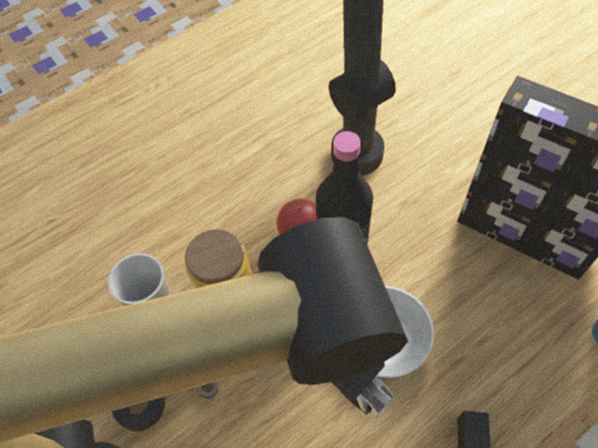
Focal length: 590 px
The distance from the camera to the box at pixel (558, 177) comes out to 30.0 inches.
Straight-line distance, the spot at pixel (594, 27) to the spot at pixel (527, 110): 24.2 inches.
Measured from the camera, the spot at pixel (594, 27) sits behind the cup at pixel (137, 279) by 12.1 inches.
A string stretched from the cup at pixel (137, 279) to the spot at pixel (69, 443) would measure 11.0 inches.
